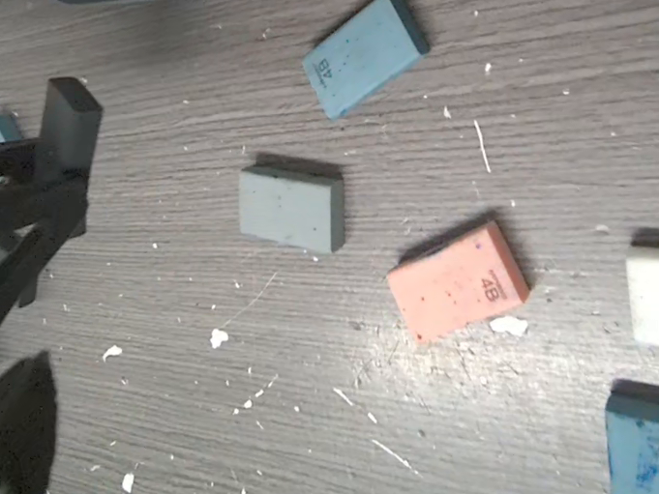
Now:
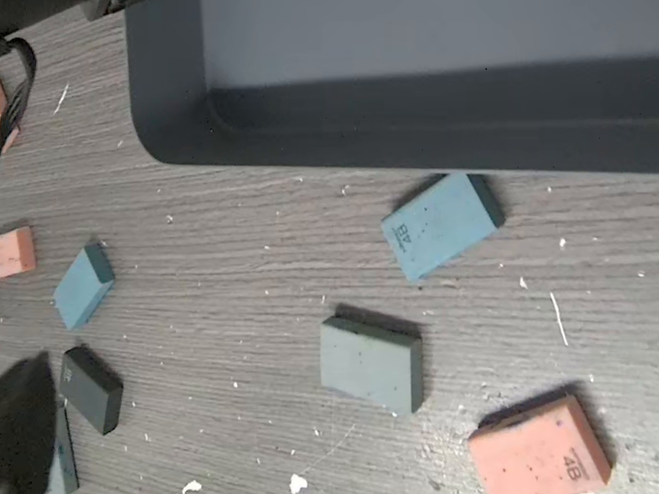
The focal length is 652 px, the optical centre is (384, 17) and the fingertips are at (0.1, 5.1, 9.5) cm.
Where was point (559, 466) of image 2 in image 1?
[477, 289]
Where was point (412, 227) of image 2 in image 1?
[333, 61]
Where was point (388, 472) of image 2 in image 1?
[309, 316]
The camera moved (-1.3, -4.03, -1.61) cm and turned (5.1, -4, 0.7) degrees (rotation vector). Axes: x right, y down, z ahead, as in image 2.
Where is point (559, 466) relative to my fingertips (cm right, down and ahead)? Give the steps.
In image 1: (477, 289)
Lens distortion: small, but non-square pixels can throw off triangulation
Estimated depth ≈ 22.2 cm
Right of the camera ≈ 6.0 cm
Down from the camera ≈ 14.3 cm
From the fingertips = (right, down, depth) - fingertips = (6.0, 14.3, 22.2) - (0.1, 5.1, 9.5) = (5.9, 9.2, 12.7) cm
If I closed now, would that point be between the fingertips? no
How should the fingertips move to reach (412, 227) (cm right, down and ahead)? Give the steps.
In image 1: (333, 61)
Lens distortion: small, but non-square pixels can throw off triangulation
Estimated depth ≈ 25.5 cm
Right of the camera ≈ 1.1 cm
Down from the camera ≈ 7.7 cm
From the fingertips = (right, down, depth) - fingertips = (1.1, 7.7, 25.5) - (0.1, 5.1, 9.5) = (1.0, 2.6, 16.0) cm
If I closed now, would that point be between the fingertips? no
